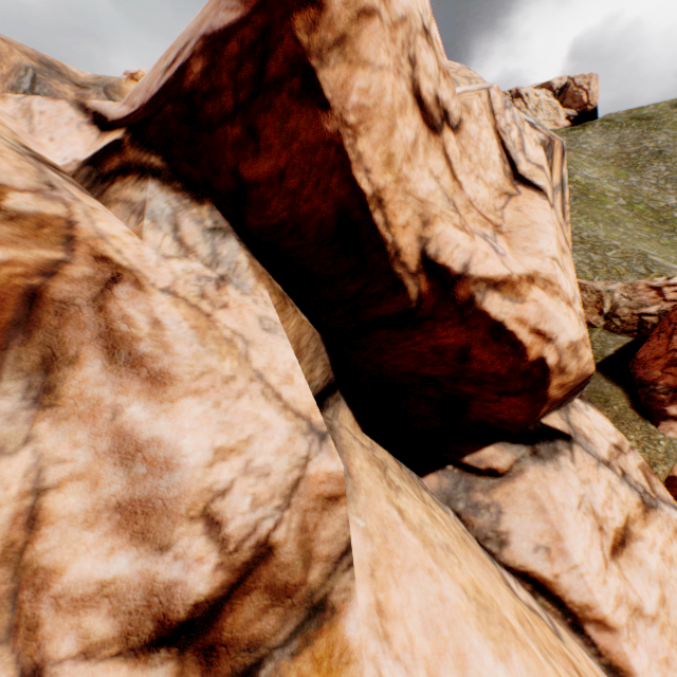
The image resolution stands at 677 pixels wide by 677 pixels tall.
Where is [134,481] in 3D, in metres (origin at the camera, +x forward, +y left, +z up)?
(3.04, 1.83, -1.29)

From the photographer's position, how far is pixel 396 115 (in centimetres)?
484

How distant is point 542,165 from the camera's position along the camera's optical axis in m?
8.76

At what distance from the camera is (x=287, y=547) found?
334cm

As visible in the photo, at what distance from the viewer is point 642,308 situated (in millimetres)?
18750

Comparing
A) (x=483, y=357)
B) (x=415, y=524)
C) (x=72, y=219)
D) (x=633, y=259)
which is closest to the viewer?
(x=72, y=219)

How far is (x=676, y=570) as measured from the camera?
261 inches

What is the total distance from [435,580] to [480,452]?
10.4ft

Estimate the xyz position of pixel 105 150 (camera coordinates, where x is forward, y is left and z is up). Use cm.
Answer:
(483, 333, 268)

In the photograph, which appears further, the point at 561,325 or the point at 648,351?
the point at 648,351

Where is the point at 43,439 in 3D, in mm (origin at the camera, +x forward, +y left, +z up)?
(2879, 2506, -859)

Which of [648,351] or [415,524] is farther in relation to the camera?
[648,351]

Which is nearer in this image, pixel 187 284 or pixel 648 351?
pixel 187 284

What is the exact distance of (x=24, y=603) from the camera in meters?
2.64

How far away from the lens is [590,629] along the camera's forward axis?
19.3 ft

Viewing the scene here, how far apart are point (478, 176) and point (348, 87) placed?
3769 mm

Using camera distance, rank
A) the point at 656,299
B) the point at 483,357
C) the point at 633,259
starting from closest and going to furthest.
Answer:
1. the point at 483,357
2. the point at 656,299
3. the point at 633,259

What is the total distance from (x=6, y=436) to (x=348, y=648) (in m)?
3.54

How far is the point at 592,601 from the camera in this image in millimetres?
5938

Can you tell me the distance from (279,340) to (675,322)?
19325 mm

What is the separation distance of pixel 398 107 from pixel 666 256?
30757 mm

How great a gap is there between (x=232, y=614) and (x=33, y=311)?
3180 millimetres

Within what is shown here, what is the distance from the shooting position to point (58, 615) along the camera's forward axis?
269 cm
